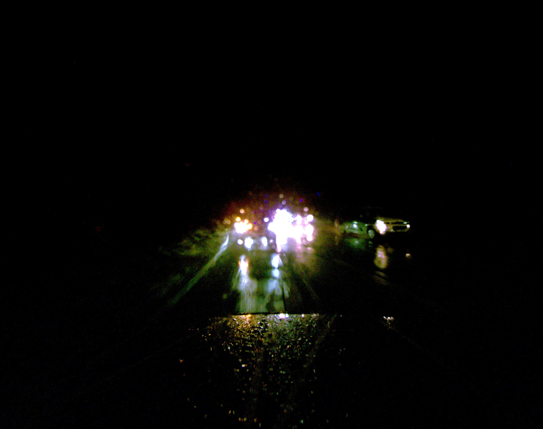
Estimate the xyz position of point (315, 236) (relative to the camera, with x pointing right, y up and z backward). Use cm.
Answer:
(191, -87, -851)

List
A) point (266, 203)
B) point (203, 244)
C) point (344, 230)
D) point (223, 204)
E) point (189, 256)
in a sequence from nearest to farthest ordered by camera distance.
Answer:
point (189, 256), point (203, 244), point (266, 203), point (344, 230), point (223, 204)

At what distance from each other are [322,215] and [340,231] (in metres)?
55.2

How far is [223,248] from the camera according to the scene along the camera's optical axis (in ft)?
27.7

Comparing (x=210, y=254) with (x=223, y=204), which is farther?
(x=223, y=204)

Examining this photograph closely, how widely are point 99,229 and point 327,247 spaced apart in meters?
62.4

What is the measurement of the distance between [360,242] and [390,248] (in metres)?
1.51

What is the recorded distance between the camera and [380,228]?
980cm

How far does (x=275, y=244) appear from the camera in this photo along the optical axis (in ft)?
29.6

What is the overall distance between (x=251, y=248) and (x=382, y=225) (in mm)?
6828

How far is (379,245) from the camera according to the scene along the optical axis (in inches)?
384

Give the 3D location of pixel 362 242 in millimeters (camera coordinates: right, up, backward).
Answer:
(4762, -1332, -10037)

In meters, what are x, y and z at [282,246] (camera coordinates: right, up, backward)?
(0.45, -1.38, -9.02)

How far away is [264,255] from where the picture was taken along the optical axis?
7.57 metres

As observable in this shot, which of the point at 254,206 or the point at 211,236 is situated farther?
the point at 211,236

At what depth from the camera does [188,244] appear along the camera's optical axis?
899 cm

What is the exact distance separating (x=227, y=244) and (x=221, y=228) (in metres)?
7.89

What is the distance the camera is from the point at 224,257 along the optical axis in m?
7.16

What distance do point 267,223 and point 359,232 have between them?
17.7 ft

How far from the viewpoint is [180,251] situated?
725 cm

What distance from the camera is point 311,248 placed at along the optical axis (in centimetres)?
837

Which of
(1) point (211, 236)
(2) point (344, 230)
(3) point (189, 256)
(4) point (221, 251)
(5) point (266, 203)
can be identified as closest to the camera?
(3) point (189, 256)

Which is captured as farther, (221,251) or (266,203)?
(266,203)
